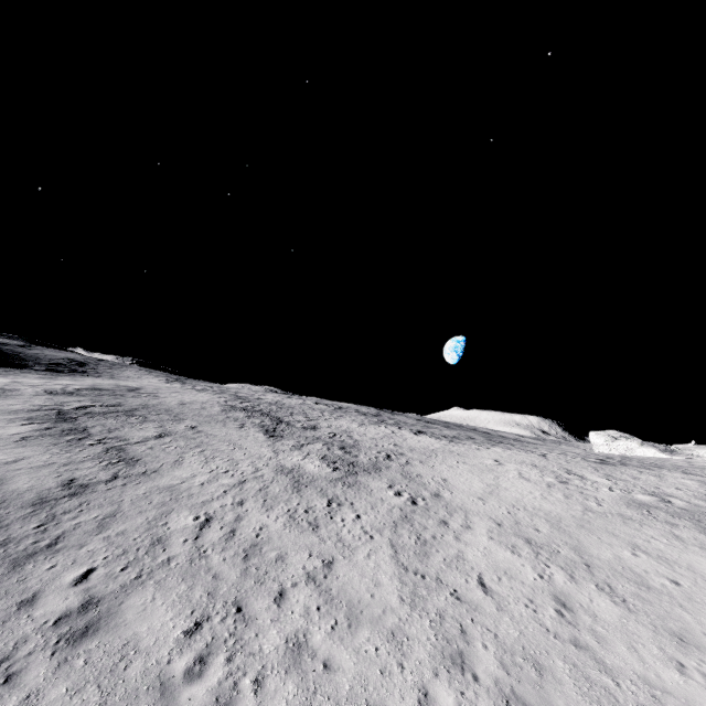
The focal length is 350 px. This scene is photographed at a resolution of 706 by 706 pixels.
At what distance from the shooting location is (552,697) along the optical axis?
6.96 meters

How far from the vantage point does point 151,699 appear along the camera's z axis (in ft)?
21.0

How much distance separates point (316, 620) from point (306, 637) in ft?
1.78

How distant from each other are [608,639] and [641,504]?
39.3ft

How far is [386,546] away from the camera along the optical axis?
40.1ft

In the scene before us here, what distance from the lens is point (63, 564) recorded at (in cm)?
972

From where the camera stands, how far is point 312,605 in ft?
29.8

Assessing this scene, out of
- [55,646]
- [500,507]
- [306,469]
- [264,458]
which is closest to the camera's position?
[55,646]

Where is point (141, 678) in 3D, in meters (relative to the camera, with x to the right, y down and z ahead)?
(-4.05, 6.24, 6.76)

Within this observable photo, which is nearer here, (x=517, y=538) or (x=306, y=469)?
(x=517, y=538)

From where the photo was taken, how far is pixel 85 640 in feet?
24.5

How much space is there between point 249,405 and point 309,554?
3774 cm

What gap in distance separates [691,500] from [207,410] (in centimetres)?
3702

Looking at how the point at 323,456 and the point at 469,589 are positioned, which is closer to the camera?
the point at 469,589

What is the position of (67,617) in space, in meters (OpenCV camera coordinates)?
(-6.46, 5.99, 8.00)

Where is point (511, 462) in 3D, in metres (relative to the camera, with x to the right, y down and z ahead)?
(11.85, 8.22, 26.42)

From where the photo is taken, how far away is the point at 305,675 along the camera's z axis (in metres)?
7.11

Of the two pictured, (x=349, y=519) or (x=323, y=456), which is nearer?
(x=349, y=519)

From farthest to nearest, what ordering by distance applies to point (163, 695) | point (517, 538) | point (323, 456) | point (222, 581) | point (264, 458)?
1. point (323, 456)
2. point (264, 458)
3. point (517, 538)
4. point (222, 581)
5. point (163, 695)

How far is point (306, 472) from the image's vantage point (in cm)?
1950

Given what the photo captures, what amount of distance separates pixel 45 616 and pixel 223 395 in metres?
51.3

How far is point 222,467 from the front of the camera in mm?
18859

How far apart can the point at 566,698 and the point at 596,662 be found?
148 centimetres
